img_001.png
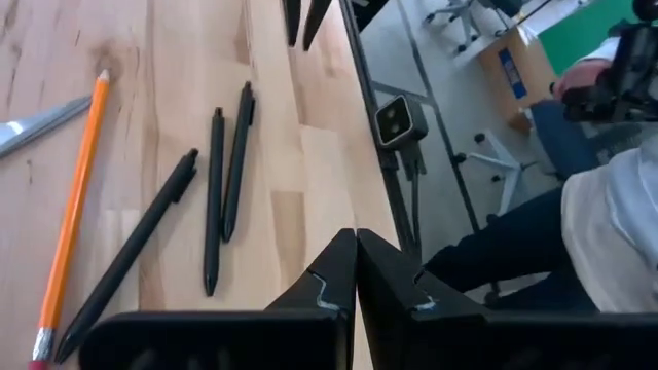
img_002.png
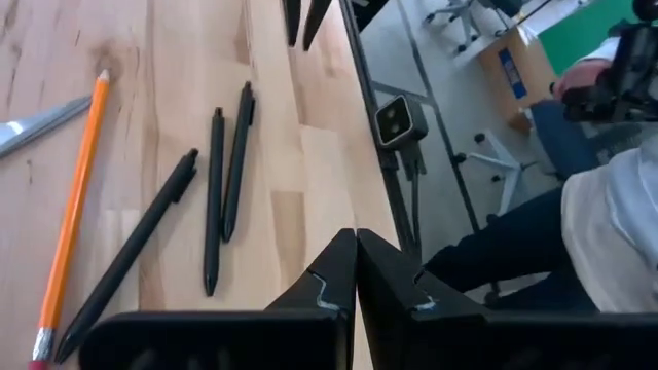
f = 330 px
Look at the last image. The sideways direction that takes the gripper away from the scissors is right.
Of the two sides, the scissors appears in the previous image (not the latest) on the left.
